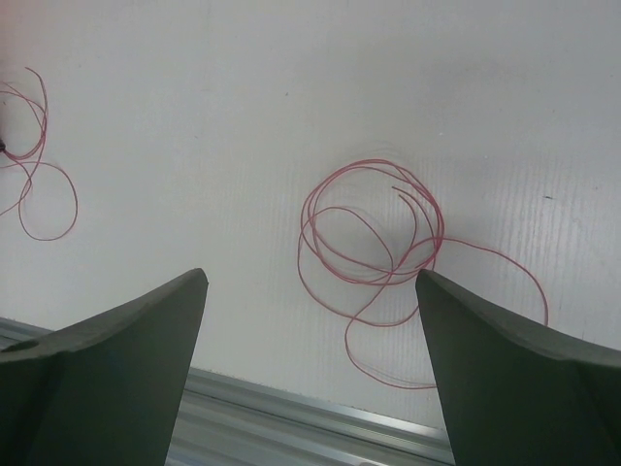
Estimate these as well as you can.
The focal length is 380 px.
The point at [29, 225] is how far from the camera?
45.5 cm
In this picture, how far from the camera is the point at [502, 192]?
26.4 cm
Camera distance of the point at [391, 214]?
29.3 cm
What's the z-distance of the point at [212, 422] from the camera?
36.9 cm
